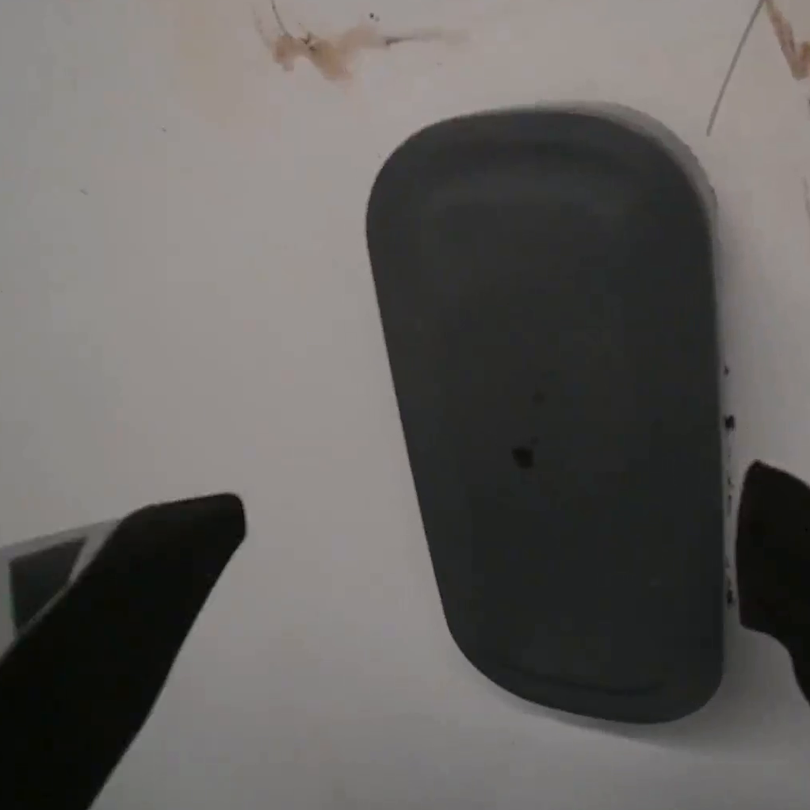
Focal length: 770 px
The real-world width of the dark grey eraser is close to 58 millimeters.
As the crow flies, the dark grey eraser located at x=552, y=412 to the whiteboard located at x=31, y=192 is 153 millimeters.
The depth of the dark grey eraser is 131 millimeters.
